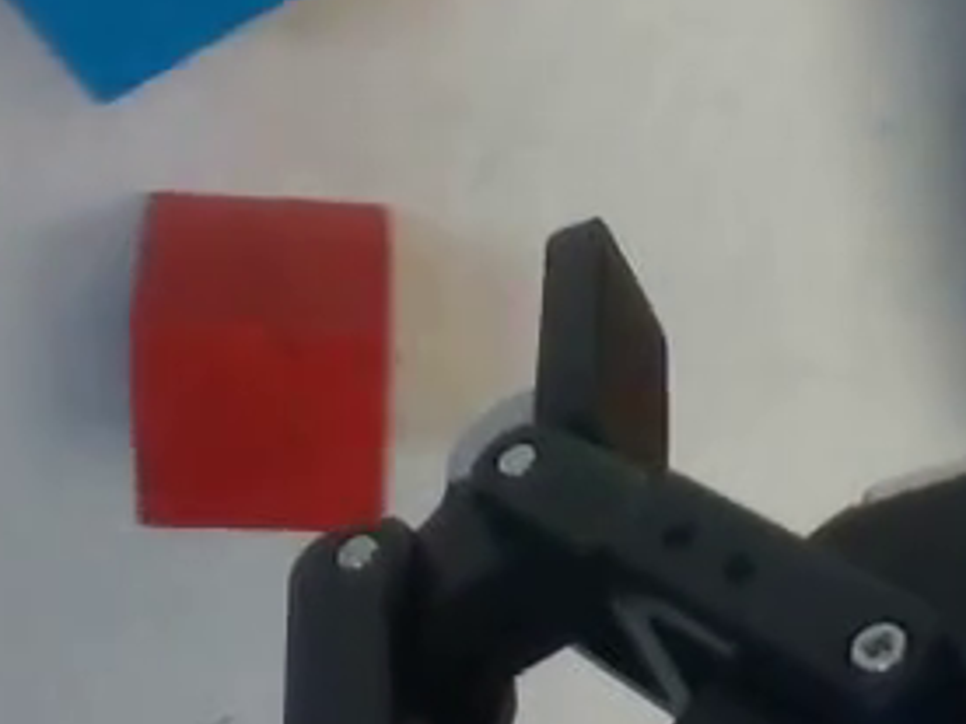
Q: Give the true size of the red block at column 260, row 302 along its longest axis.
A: around 6.7 centimetres
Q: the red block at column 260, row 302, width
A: Just about 4.7 centimetres.
